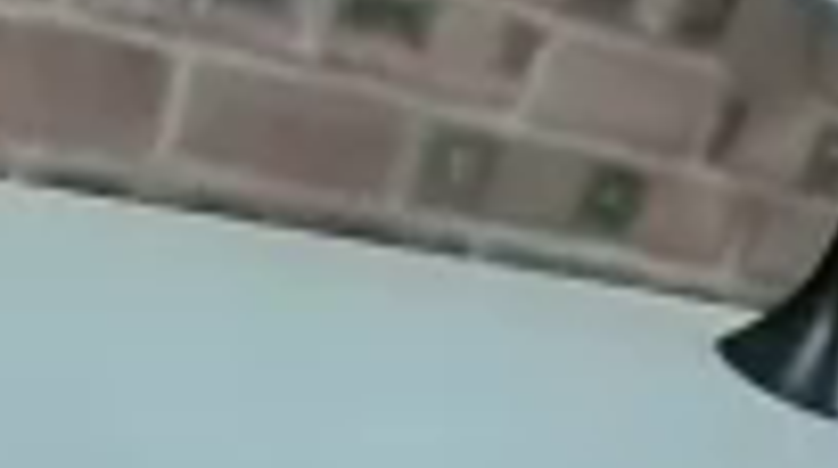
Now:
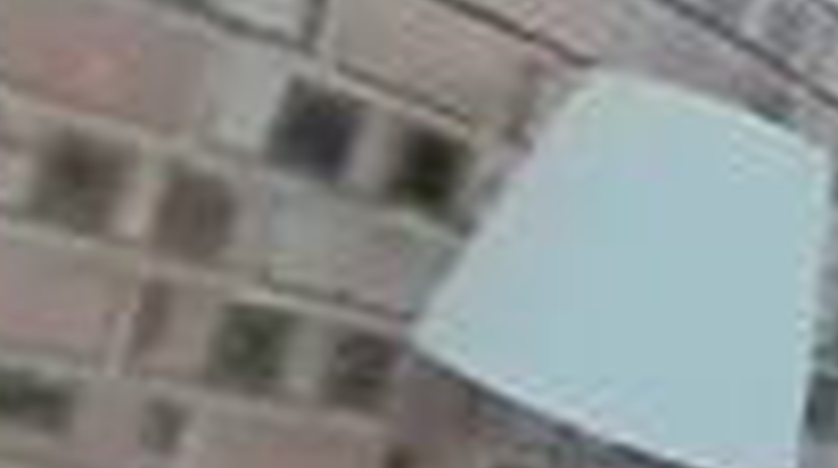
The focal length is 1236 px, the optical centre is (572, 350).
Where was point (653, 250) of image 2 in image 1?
out of view
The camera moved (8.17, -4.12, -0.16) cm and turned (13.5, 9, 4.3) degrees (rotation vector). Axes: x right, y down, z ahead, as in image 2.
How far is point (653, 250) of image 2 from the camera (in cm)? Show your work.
Match in image 1: out of view, so can't triangulate
Estimated depth ≈ 58.5 cm
